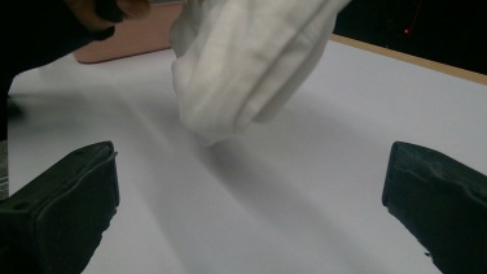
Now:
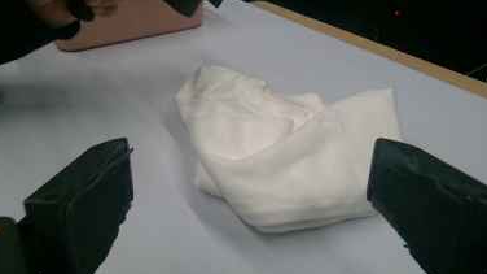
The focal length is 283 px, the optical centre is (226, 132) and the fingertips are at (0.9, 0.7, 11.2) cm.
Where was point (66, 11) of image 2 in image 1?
[94, 10]
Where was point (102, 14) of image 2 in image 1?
[132, 13]
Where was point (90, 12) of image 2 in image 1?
[117, 11]
